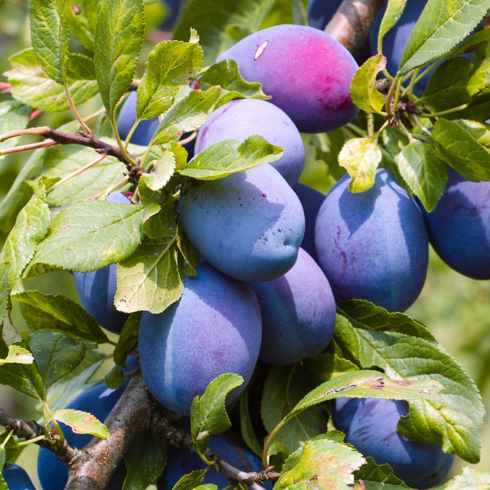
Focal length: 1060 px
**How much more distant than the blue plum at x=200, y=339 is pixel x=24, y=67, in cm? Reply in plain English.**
Close to 6.4 cm.

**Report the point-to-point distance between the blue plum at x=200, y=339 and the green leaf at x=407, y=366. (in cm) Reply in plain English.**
Around 8.1 cm, point to point.

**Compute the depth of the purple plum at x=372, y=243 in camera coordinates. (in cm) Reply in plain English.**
It's 36.9 cm away.

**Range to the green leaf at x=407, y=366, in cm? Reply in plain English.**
I'd say 36.6 cm.

